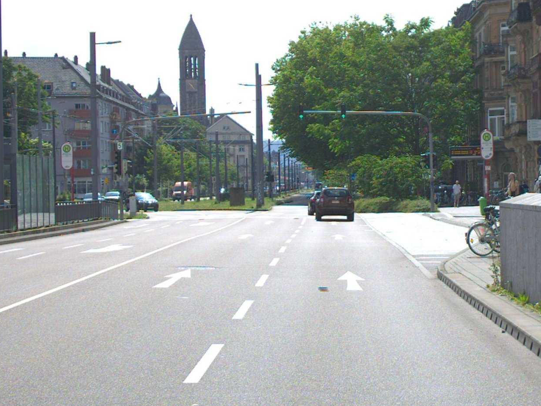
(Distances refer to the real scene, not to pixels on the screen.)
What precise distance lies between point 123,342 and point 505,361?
3932 millimetres

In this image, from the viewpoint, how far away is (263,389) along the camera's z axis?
37.9ft

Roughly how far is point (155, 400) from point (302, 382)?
59.3 inches

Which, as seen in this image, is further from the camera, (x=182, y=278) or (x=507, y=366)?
(x=182, y=278)

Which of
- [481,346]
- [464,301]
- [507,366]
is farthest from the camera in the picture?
[464,301]

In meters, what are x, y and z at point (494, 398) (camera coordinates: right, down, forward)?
(1.68, 1.46, 11.15)

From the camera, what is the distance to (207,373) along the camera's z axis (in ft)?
41.8

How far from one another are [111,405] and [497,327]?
729cm

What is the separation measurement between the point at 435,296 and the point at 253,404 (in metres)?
11.4

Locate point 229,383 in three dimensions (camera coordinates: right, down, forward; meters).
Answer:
(-0.33, 1.44, 12.10)

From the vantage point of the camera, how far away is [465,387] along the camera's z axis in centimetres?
1181

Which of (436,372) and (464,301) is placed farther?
(464,301)

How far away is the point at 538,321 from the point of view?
16.3 metres

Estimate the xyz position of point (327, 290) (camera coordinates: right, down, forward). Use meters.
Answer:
(0.88, 1.33, 23.02)

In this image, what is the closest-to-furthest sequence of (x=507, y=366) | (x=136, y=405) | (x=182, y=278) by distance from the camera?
(x=136, y=405) < (x=507, y=366) < (x=182, y=278)

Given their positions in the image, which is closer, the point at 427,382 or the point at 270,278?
the point at 427,382

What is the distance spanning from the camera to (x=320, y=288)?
2353cm

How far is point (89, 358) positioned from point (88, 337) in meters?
1.87

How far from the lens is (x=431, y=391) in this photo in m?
11.7

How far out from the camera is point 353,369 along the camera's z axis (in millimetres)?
13021

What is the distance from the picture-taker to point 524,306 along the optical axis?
725 inches

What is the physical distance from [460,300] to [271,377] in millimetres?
8807

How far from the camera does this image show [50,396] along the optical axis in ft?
36.8
